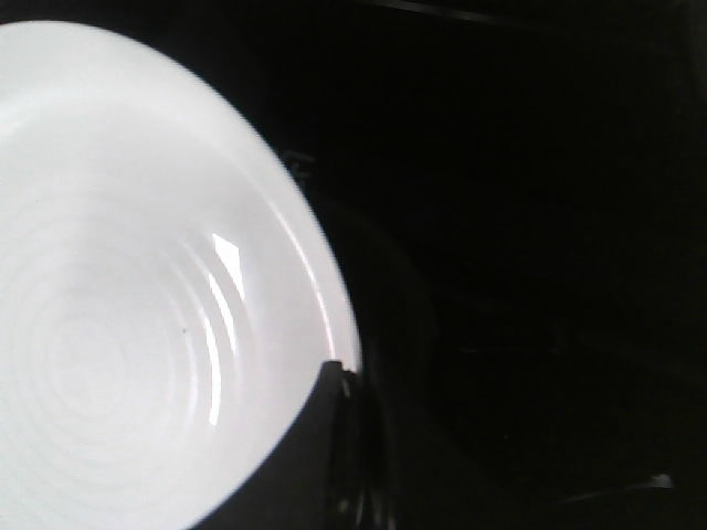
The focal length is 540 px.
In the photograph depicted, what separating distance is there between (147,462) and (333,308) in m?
0.060

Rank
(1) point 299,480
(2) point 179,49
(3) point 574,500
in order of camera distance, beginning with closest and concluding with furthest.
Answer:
(1) point 299,480 < (3) point 574,500 < (2) point 179,49

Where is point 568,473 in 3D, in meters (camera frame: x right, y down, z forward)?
(0.066, 0.067, 0.167)

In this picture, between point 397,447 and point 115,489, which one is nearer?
point 397,447

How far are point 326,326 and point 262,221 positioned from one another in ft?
0.095

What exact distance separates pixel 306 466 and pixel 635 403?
134mm

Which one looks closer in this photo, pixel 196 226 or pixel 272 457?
pixel 272 457

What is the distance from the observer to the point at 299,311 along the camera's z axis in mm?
122

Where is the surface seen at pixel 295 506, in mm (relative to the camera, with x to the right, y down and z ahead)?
(-6, 29, 62)

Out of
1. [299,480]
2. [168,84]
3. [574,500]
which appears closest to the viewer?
[299,480]

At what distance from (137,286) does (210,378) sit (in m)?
0.029

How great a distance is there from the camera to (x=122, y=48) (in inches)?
5.04

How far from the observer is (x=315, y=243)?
4.79 inches

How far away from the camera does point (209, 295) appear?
0.431 ft

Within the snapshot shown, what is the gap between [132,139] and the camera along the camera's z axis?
0.132 metres

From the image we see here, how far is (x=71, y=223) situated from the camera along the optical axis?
5.36 inches

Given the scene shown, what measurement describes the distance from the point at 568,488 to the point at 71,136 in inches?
6.70

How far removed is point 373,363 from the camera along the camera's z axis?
0.293 feet

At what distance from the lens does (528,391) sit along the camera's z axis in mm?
173

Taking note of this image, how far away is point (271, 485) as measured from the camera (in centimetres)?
6.6

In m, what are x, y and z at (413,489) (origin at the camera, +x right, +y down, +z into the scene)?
(0.007, 0.026, 0.061)

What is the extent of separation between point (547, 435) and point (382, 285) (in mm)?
70

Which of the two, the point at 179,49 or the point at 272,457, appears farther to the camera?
the point at 179,49
